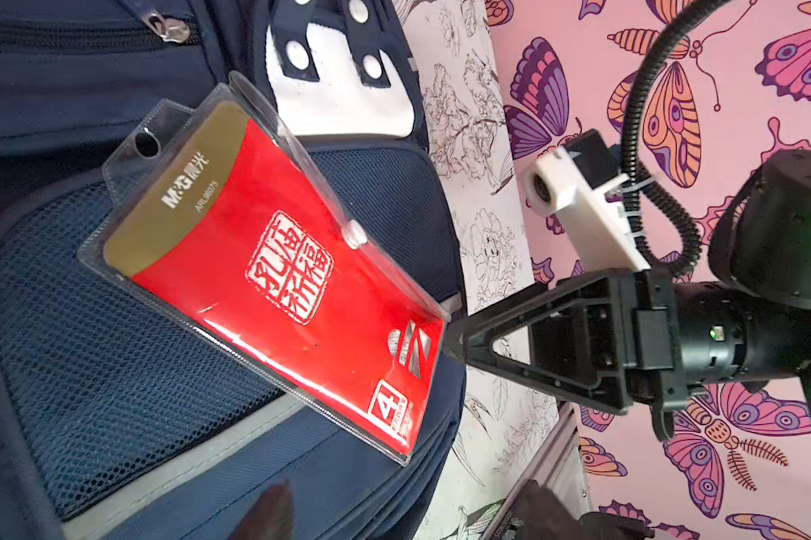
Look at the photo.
Which edge should a side-to-side scan start from, right or left, if the zip at column 105, row 40 is meant to come after the red packet at column 232, row 238?
A. left B. right
B
If you were moving the red packet at column 232, row 238 instead, would you move it right or left, as the camera sees it, to put it dead centre?
A. right B. left
A
If the photo is rotated 90 degrees clockwise, which ends up farther left: the zip at column 105, row 40 or the red packet at column 232, row 238?
A. the red packet B. the zip
A
